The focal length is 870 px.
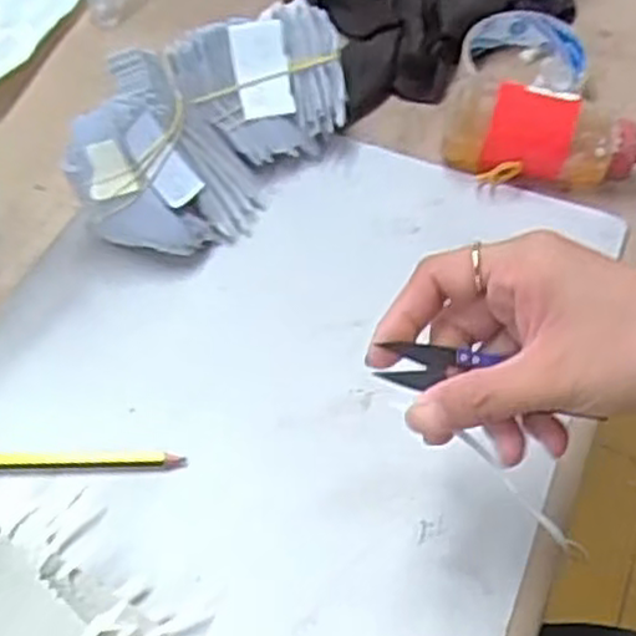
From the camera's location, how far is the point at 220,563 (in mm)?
388

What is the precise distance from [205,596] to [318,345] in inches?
6.02

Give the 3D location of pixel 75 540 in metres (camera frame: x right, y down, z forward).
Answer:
(-0.109, 0.100, 0.381)

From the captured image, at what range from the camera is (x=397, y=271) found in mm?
508

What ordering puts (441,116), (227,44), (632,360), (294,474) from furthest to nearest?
(441,116) > (227,44) > (294,474) > (632,360)

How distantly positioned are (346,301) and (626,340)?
20.5 centimetres

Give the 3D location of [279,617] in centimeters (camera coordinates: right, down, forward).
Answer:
(-1.7, 13.3, 37.5)

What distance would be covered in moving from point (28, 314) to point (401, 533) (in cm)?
23.3

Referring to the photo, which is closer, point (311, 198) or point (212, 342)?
point (212, 342)

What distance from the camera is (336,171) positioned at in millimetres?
547

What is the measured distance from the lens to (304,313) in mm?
486

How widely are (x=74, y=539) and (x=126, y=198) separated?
0.600 ft

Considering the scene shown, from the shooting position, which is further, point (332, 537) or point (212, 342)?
point (212, 342)

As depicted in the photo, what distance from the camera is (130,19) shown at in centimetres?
62.8

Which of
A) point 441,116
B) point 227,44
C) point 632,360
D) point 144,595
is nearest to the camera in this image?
point 632,360

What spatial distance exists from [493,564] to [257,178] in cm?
26.7

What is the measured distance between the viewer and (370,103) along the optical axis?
0.596m

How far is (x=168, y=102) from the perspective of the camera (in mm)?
497

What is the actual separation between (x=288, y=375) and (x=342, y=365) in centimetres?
3.0

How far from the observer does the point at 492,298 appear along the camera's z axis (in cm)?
33.3

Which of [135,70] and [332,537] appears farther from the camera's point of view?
[135,70]

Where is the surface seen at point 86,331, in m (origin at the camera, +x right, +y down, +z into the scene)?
(-0.125, 0.008, 0.469)

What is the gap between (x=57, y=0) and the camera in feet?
2.030
